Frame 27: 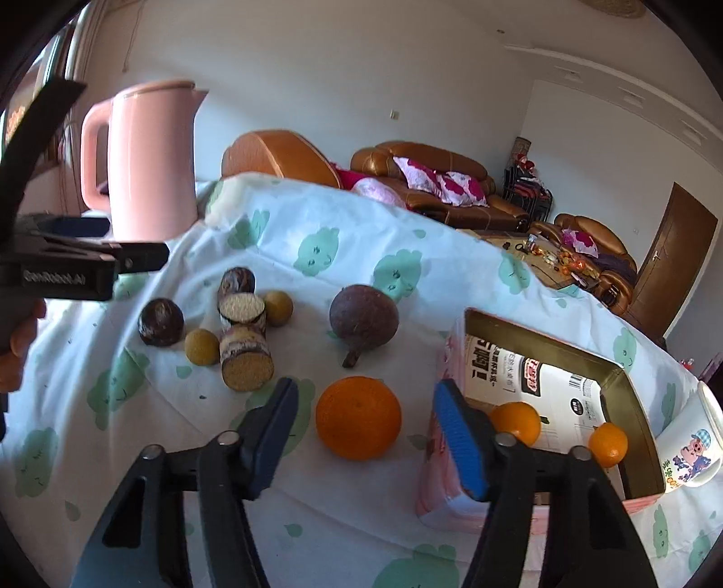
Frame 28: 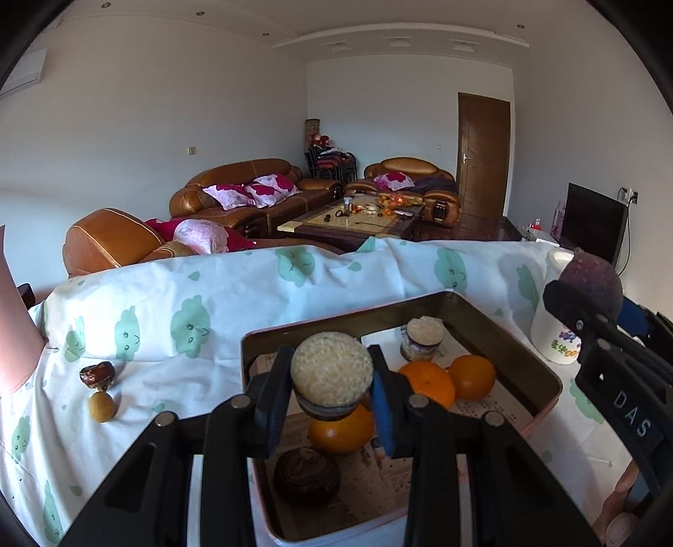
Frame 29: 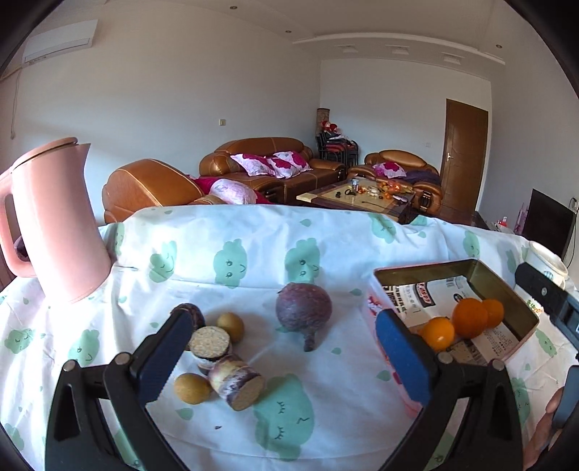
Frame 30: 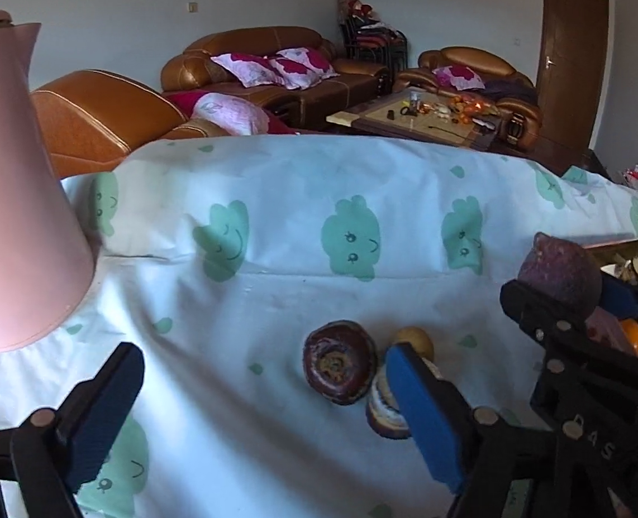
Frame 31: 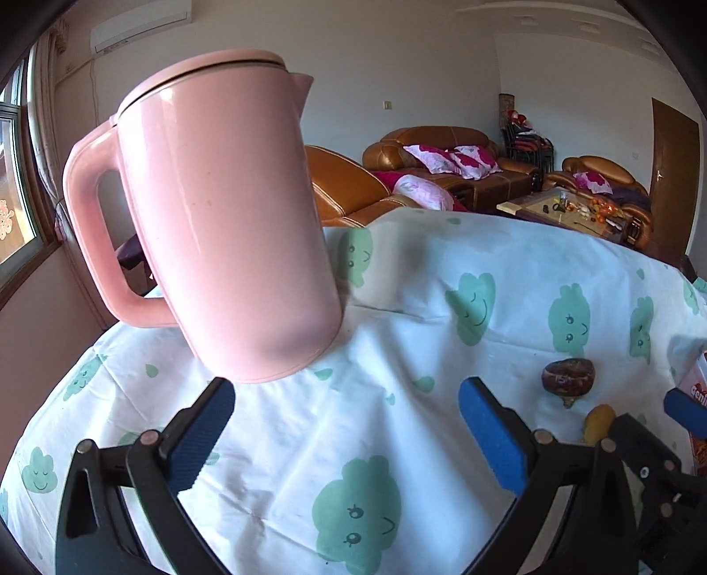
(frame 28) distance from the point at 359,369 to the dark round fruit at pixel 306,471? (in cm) 7.3 cm
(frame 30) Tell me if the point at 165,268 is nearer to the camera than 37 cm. Yes
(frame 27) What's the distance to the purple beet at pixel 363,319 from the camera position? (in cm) 18.6 cm
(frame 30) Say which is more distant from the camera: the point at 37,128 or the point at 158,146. The point at 158,146
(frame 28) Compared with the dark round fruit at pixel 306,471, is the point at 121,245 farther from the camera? Yes
